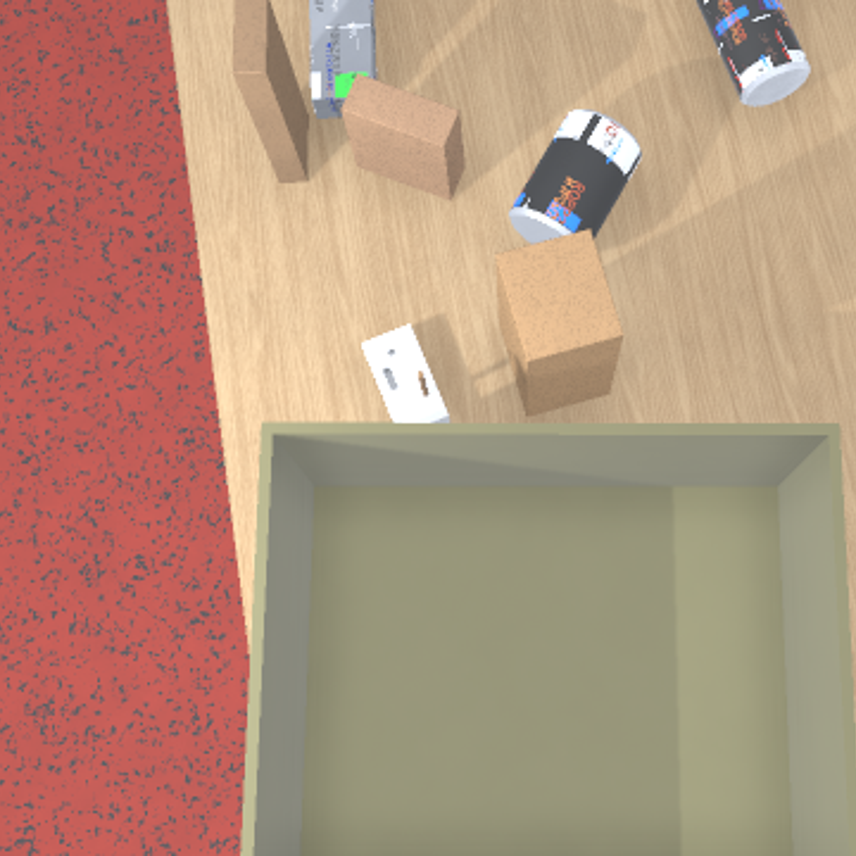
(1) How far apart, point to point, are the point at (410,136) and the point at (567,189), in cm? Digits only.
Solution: 13.5
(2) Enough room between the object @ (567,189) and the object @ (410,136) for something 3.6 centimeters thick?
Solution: yes
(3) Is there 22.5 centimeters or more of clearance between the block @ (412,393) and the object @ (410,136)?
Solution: no
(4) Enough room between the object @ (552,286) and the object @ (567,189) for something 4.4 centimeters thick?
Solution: no
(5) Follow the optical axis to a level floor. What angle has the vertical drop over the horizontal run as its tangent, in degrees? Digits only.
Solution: 76
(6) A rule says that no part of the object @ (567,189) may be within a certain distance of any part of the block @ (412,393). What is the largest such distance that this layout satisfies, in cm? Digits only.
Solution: 12.3
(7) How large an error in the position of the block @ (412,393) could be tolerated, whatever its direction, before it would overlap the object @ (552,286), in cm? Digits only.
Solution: 6.3
